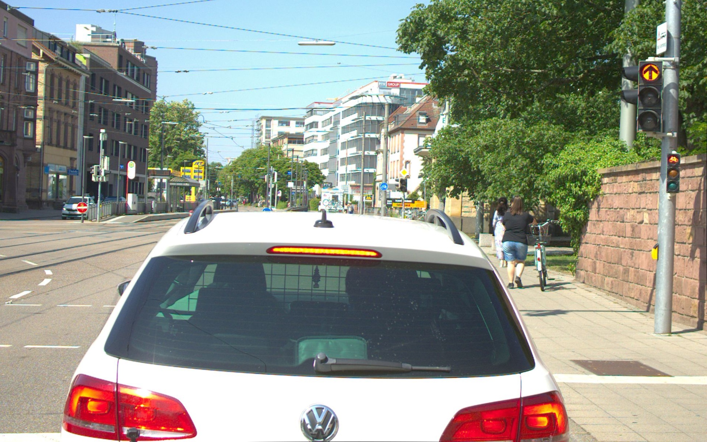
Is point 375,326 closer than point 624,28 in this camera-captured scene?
Yes

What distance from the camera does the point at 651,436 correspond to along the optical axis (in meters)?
7.91

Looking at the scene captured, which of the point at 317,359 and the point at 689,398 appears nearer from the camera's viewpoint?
the point at 317,359

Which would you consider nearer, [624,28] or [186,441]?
[186,441]

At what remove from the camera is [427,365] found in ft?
12.2

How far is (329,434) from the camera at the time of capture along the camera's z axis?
11.6 feet

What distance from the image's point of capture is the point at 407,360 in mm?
3707

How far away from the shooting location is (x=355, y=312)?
386 centimetres

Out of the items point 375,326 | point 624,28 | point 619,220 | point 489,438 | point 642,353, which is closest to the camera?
point 489,438

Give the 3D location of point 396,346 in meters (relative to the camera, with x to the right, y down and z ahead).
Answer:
(0.14, 0.38, 3.77)

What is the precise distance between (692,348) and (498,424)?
10.3m

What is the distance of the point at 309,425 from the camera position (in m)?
3.60

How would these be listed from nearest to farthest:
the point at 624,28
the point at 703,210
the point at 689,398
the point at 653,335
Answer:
1. the point at 689,398
2. the point at 653,335
3. the point at 703,210
4. the point at 624,28

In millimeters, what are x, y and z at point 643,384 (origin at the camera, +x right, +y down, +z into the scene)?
(2411, 1377, 10422)

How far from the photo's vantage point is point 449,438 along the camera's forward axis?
3.62m

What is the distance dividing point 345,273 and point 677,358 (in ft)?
29.8

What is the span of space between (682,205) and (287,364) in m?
13.7

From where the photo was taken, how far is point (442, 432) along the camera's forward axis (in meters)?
3.58

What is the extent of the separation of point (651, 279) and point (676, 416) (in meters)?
9.78

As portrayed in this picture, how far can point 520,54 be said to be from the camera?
25.4 metres

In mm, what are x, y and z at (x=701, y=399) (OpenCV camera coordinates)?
(2652, 1374, 9557)

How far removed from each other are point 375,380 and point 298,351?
0.26 metres

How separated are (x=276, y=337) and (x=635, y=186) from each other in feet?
53.7
